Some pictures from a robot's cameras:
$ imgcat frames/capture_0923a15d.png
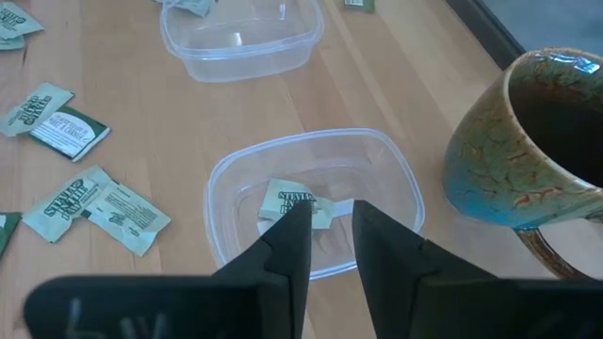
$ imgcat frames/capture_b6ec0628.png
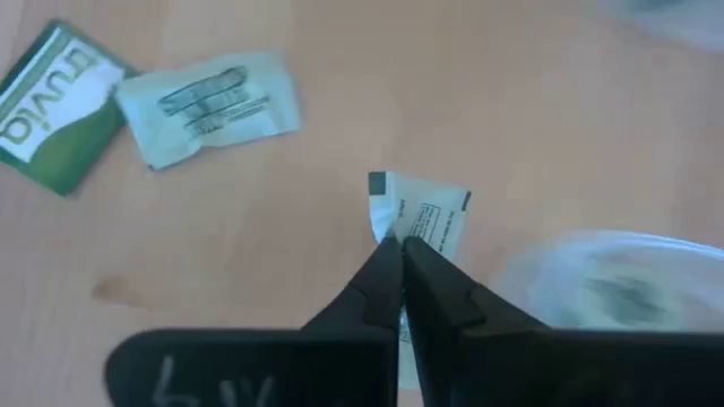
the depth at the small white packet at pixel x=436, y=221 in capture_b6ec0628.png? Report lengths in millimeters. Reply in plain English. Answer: Its depth is about 109 millimetres.
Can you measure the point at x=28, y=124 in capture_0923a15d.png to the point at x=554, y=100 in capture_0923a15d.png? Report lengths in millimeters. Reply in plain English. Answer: Somewhere around 420 millimetres.
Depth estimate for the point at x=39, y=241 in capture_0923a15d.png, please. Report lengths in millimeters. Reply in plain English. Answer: Its depth is about 224 millimetres.
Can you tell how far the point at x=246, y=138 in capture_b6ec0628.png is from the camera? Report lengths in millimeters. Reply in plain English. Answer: The point at x=246, y=138 in capture_b6ec0628.png sits about 139 millimetres away.
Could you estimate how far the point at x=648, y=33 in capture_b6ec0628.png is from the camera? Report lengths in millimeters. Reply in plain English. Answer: 169 millimetres.
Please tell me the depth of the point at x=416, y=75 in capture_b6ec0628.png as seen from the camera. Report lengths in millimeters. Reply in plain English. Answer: About 152 millimetres from the camera.
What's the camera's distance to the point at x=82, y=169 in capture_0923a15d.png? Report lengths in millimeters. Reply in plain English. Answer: 252 millimetres or so.
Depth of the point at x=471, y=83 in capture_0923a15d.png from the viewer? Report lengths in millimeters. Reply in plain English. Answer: The point at x=471, y=83 in capture_0923a15d.png sits about 331 millimetres away.
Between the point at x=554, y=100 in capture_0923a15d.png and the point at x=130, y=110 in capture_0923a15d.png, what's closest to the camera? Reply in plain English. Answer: The point at x=554, y=100 in capture_0923a15d.png is closer.
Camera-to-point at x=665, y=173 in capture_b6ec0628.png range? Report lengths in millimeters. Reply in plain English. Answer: Approximately 169 millimetres.
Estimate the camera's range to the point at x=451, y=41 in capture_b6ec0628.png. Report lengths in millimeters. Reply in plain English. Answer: About 155 millimetres from the camera.
